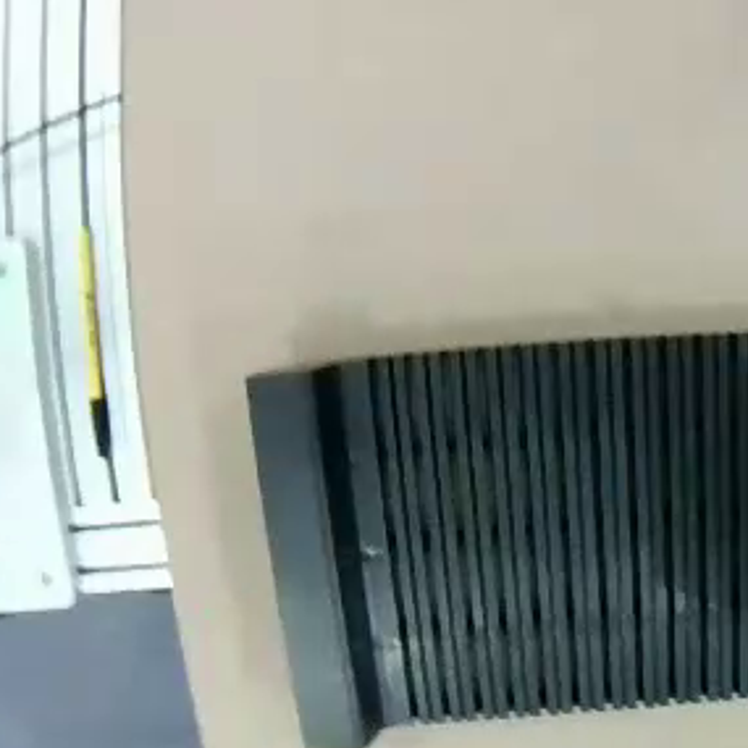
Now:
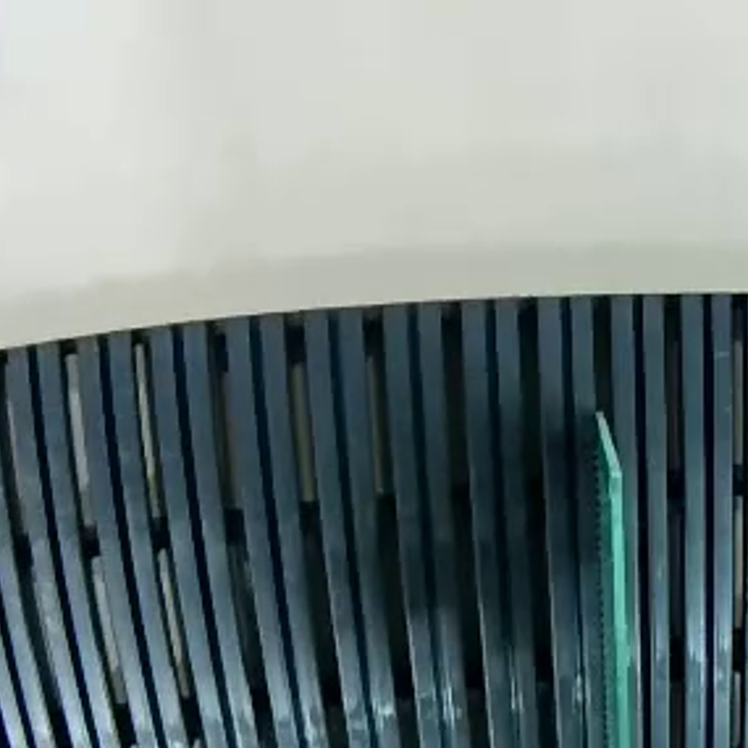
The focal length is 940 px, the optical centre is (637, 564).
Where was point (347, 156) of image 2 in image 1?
[663, 250]
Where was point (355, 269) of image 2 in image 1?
[668, 309]
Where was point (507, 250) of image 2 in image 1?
[745, 300]
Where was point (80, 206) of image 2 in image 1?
[520, 269]
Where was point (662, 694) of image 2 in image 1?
out of view
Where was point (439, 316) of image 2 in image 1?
[716, 337]
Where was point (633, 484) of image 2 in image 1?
out of view
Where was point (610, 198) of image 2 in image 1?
out of view
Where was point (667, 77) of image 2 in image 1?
out of view
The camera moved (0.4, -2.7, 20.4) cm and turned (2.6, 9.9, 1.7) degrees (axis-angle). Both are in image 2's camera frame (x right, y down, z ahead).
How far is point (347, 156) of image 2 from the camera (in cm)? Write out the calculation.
Match in image 1: (663, 250)
Lens distortion: too large to triangulate
Estimated depth: about 18.9 cm
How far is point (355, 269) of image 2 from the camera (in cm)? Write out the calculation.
Match in image 1: (668, 309)
Lens distortion: too large to triangulate
Estimated depth: about 19.6 cm
